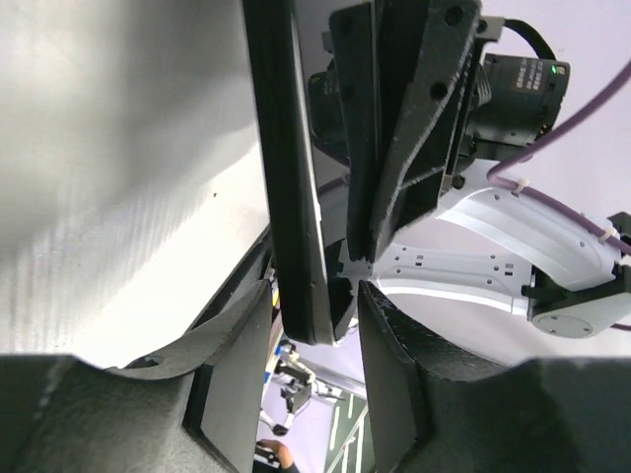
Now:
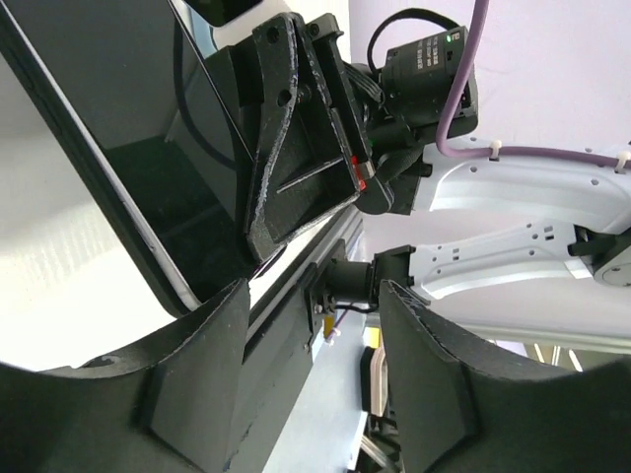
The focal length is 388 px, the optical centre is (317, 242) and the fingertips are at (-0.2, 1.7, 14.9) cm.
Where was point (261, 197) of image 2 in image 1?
[394, 195]
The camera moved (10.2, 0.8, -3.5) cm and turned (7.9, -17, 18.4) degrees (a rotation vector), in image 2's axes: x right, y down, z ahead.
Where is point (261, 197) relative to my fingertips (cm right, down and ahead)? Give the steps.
Same point in image 1: (394, 195)
Lens distortion: small
With the camera's turn undone = (394, 195) rotated by (-7.9, 17, -18.4) degrees = (509, 203)
Disparity in x = 509 - 261 = 248 px
Pixels from centre = 509 - 317 = 192 px
Depth = (focal length * move right - pixels from centre * move ahead) / disparity = (388 * 10.2 - 192 * (-3.5)) / 248 = (3957.6 - (-672)) / 248 = 4629.6 / 248 = 18.7 cm
Right of the camera = (x - centre x) * depth / focal length = (261 - 317) * 18.7 / 388 = -2.7 cm
Down from the camera = (y - centre y) * depth / focal length = (197 - 242) * 18.7 / 388 = -2.2 cm
From the fingertips = (right, down, depth) - fingertips = (-2.7, -2.2, 18.7) - (-0.2, 1.7, 14.9) = (-2.5, -3.9, 3.8) cm
Between the fingers? no
